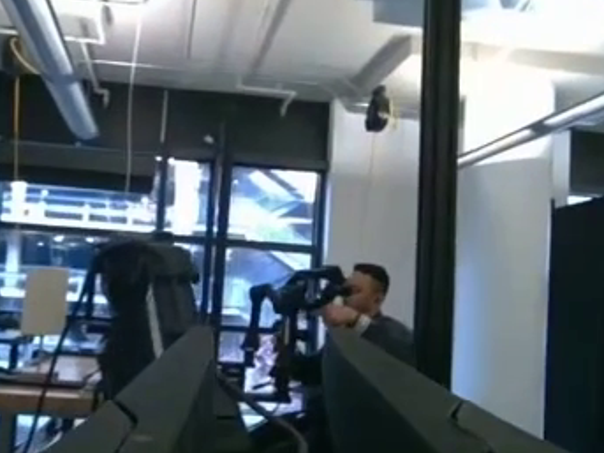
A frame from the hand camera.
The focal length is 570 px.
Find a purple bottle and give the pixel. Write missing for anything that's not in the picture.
missing

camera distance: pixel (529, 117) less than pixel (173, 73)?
yes

